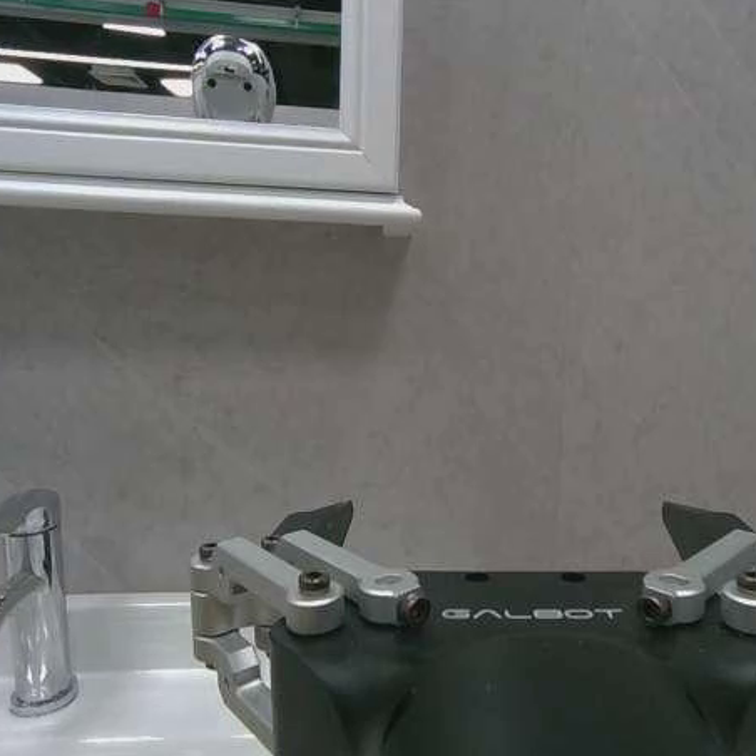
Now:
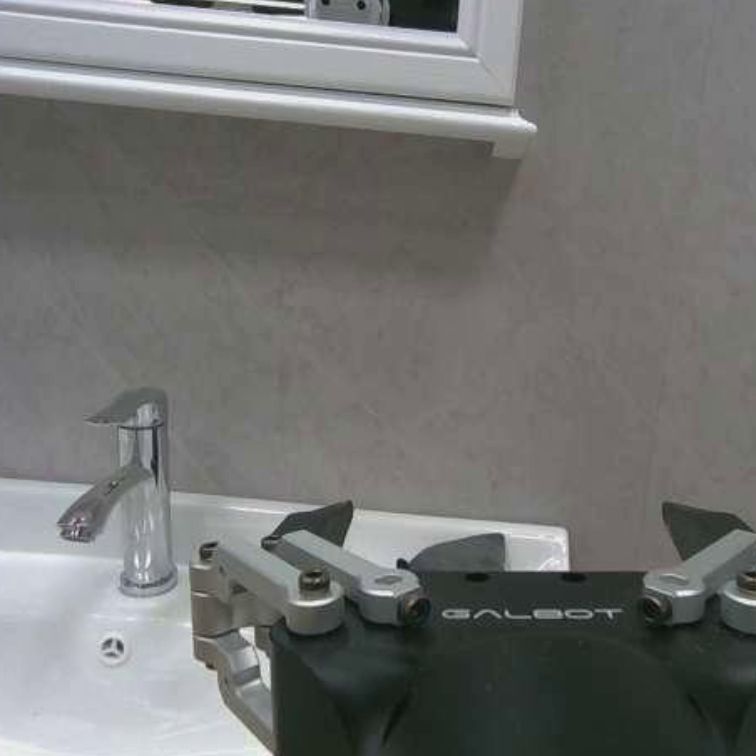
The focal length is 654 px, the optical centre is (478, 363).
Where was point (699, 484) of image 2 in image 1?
[604, 530]
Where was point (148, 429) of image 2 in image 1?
[38, 533]
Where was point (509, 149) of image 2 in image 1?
[397, 231]
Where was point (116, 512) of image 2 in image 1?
[5, 627]
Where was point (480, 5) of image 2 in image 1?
[360, 101]
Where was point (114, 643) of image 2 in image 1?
out of view
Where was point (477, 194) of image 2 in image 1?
[371, 272]
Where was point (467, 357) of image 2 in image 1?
[372, 428]
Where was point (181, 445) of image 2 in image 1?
[77, 545]
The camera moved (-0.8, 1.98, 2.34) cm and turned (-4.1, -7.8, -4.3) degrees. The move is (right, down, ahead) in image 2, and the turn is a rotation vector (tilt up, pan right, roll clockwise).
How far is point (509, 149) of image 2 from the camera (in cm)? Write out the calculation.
Same point in image 1: (397, 231)
Lens distortion: small
Without the rotation = (397, 231) rotated by (4.1, 7.8, 4.3) degrees = (498, 180)
Parallax in y = 180 - 149 = 31 px
Pixels from centre = 180 - 363 = -183 px
Depth = (focal length * move down - pixels from centre * move ahead) / parallax = (654 * 1.98 - (-183) * 2.34) / 31 = (1294.92 - (-428.22)) / 31 = 1723.14 / 31 = 55.6 cm
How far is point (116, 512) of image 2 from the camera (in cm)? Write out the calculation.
Same point in image 1: (5, 627)
Lens distortion: too large to triangulate
Depth ~ 62.8 cm
